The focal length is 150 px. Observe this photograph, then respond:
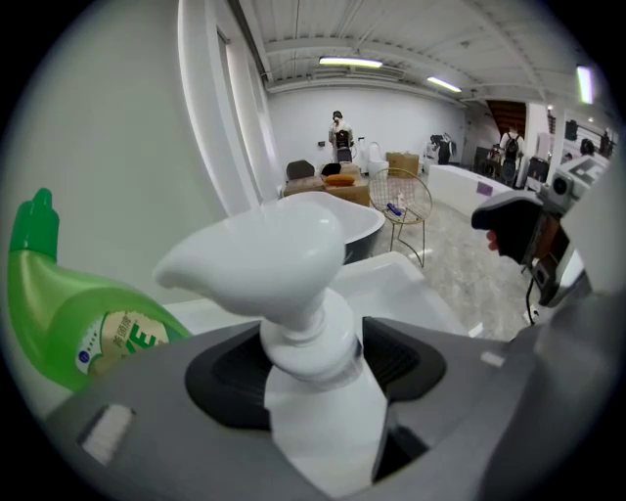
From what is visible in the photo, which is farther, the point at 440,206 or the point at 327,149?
the point at 327,149

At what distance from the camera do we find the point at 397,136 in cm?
276.7

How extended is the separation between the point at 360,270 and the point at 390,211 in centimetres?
101.0

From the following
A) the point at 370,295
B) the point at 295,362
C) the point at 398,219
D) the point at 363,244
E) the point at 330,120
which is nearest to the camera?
the point at 295,362

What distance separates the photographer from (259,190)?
1679 mm

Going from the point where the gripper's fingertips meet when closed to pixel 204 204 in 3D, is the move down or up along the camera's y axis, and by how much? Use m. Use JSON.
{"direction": "up", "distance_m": 0.287}

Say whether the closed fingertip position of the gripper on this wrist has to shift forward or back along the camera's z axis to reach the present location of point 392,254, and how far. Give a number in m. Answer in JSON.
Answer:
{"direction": "forward", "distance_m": 0.094}

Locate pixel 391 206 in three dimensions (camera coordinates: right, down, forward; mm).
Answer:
(577, -316, 1005)

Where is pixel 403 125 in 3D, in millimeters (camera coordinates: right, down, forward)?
(2144, -2983, 2603)

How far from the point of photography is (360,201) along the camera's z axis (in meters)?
1.557

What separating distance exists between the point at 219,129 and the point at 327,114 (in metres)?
2.977

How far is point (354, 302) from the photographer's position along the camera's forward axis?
0.596 ft

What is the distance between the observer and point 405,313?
0.157 metres

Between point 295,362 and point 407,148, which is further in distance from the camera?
point 407,148

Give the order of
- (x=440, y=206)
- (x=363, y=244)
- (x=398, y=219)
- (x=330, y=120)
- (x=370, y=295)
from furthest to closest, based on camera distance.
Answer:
(x=330, y=120) > (x=440, y=206) > (x=398, y=219) > (x=363, y=244) > (x=370, y=295)

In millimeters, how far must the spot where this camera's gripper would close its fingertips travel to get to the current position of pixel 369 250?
493

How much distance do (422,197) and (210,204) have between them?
2664 millimetres

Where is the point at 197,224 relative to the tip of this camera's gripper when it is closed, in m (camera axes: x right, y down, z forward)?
(-0.544, -0.165, 0.453)

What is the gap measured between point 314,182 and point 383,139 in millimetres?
2671

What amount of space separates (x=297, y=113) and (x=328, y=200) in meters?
2.678

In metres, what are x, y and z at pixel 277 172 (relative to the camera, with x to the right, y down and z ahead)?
(-0.579, -1.189, 2.100)

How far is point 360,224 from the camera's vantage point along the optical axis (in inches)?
31.34

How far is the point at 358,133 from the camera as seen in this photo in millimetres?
2731

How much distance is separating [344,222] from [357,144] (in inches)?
118.60

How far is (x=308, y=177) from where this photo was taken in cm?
193.4

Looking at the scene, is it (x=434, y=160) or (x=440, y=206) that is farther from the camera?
(x=434, y=160)

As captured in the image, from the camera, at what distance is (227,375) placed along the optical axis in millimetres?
44
